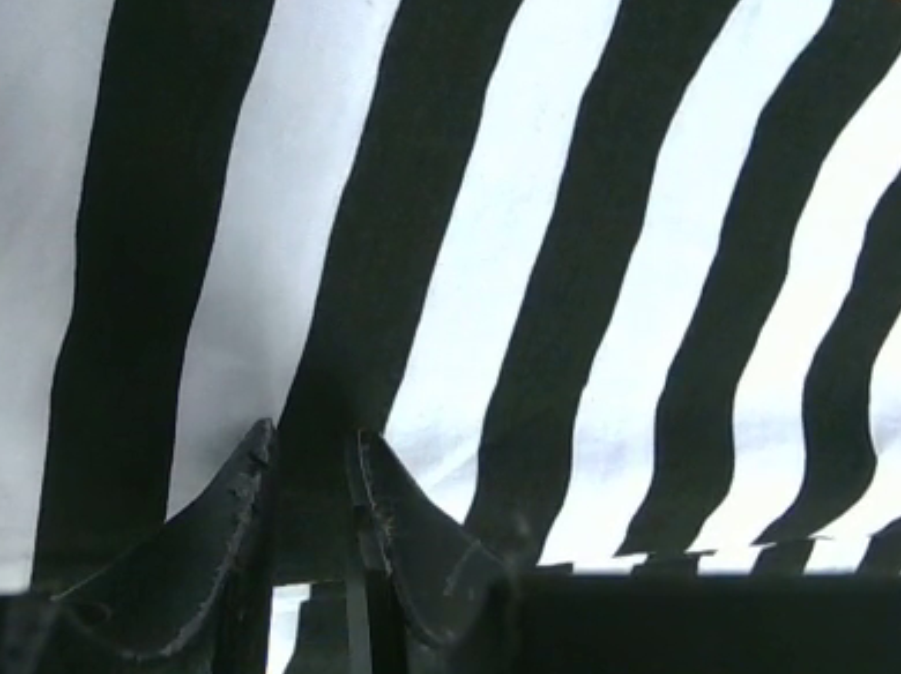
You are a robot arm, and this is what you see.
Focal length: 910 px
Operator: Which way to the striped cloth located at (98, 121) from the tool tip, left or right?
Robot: Left
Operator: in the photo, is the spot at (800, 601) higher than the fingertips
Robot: No
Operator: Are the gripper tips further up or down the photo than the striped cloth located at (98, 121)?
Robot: Down
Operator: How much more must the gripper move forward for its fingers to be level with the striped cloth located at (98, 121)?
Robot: Around 0.016 m
